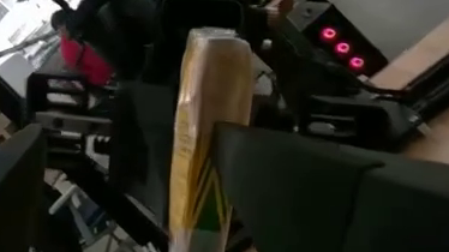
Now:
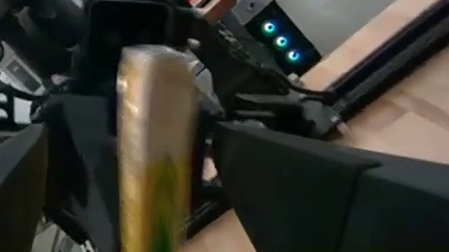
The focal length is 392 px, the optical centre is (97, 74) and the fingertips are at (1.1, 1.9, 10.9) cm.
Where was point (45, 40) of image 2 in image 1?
[121, 37]
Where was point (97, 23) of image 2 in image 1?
[169, 19]
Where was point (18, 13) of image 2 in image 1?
[98, 14]
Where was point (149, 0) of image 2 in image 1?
out of view
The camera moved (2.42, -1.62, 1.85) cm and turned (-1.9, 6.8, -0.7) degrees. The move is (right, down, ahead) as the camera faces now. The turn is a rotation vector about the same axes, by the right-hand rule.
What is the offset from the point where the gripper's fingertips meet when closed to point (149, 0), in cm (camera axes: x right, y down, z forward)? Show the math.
Same point in image 1: out of view, so can't triangulate
Estimated depth ~ 19.2 cm
Right of the camera = (x - centre x) * depth / focal length = (149 - 97) * 19.2 / 392 = 2.5 cm
Down from the camera = (y - centre y) * depth / focal length = (0 - 74) * 19.2 / 392 = -3.6 cm
From the fingertips = (right, down, depth) - fingertips = (2.5, -3.6, 19.2) - (1.1, 1.9, 10.9) = (1.4, -5.5, 8.3) cm
Between the fingers? no
